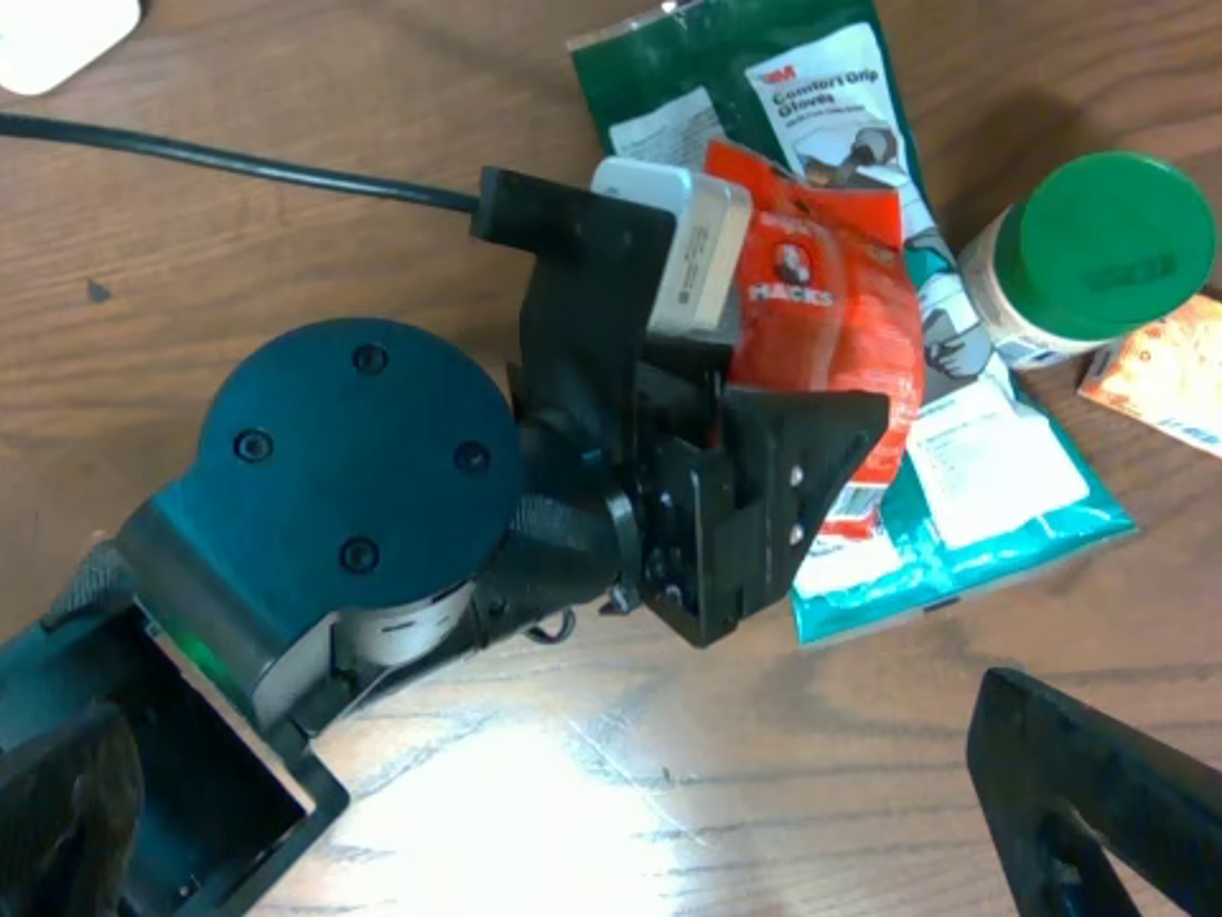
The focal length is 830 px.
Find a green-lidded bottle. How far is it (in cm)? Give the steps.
Location: (1088, 255)
Opposite edges: (1051, 172), (1130, 329)
Size in the image = sqrt((1130 - 1051)^2 + (329 - 172)^2) = 176 px
True size ≈ 6.3 cm
Distance = focal length * true size / size in the image = 830 * 6.3 / 176 = 29.7 cm
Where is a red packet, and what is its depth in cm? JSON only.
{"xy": [821, 284], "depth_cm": 30.3}
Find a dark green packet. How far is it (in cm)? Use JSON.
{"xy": [744, 105], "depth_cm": 37.8}
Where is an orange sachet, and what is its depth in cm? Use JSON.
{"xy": [1207, 380], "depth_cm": 33.2}
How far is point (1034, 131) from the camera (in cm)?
38.1
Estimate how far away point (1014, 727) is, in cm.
8.6
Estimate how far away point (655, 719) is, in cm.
38.3
